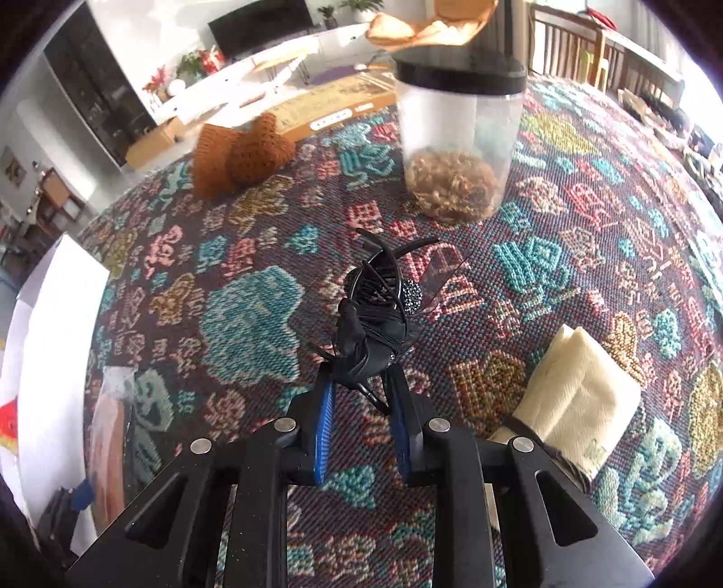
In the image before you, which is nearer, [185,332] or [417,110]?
[417,110]

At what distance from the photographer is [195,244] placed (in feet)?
0.834

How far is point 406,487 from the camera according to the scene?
0.126 metres

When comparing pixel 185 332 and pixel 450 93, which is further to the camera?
pixel 185 332

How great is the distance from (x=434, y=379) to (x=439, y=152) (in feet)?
0.465

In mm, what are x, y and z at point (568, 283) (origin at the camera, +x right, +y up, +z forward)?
(146, 11, 153)

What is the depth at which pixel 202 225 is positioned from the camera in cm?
26.6

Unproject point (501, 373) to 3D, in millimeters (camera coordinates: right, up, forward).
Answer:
(83, -42, 142)

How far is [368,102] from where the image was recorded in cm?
29.4

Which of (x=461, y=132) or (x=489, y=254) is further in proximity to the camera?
(x=489, y=254)

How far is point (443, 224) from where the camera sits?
200 mm

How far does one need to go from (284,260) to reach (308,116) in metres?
0.215

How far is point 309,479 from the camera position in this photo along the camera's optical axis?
0.212ft

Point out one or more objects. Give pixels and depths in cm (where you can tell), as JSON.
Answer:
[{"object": "cream folded cloth", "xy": [578, 398], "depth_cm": 9.6}, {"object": "black hair accessory", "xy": [374, 326], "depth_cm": 11.1}, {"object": "clear jar", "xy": [457, 136]}, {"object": "woven tablecloth", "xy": [253, 317], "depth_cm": 19.5}]

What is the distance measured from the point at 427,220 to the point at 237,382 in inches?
7.23

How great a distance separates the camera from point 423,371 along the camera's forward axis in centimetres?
15.4

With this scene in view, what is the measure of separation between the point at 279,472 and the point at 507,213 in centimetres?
22.3

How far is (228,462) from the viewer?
64 millimetres
